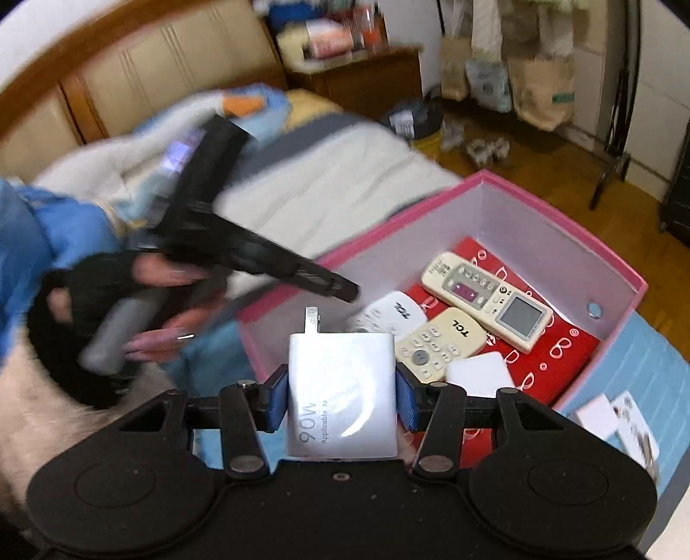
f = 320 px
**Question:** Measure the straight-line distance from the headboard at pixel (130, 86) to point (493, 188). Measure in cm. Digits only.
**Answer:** 109.6

